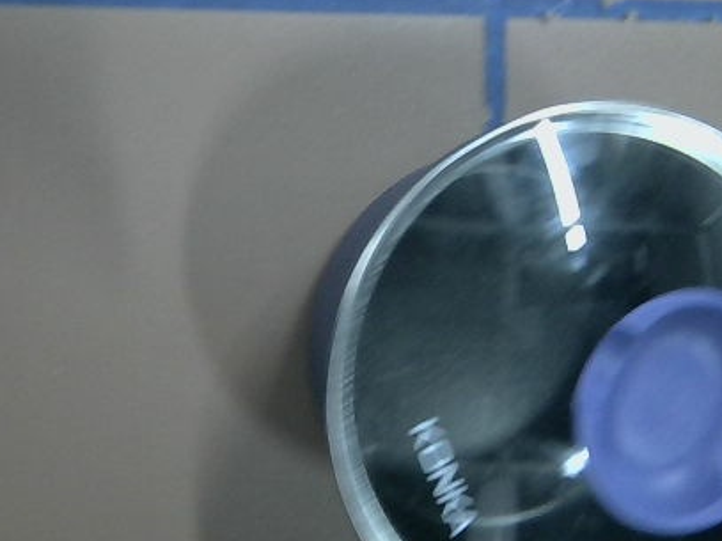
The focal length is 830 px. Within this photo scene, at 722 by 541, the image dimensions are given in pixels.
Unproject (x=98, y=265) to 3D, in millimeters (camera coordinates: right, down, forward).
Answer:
(-103, -2, 318)

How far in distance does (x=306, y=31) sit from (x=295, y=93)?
25 millimetres

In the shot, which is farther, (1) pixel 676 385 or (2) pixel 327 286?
(2) pixel 327 286

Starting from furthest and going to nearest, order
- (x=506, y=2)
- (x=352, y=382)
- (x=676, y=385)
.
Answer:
(x=506, y=2) > (x=352, y=382) > (x=676, y=385)

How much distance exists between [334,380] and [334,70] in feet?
0.471

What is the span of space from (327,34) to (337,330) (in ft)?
0.468

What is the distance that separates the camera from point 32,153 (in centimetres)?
31.2

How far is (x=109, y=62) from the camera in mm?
316

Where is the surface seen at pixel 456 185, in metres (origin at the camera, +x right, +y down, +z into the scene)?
(0.029, -0.026, 0.258)

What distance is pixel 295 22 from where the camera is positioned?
331mm

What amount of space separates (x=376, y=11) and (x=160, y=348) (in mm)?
162

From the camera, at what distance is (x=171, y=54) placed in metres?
0.321

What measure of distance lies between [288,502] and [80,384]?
3.82 inches

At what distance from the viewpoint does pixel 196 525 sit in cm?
33.0

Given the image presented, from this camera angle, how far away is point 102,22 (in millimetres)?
315

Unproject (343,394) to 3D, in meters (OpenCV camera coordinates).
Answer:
(-0.005, 0.037, 0.248)

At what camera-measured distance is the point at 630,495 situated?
225mm

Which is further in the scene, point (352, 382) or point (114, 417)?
point (114, 417)

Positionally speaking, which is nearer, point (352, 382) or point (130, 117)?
point (352, 382)

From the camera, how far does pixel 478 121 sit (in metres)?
0.349

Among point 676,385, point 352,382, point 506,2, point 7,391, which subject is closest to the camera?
point 676,385

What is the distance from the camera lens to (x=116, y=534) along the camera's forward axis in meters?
0.323

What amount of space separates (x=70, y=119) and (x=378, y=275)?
0.479 feet
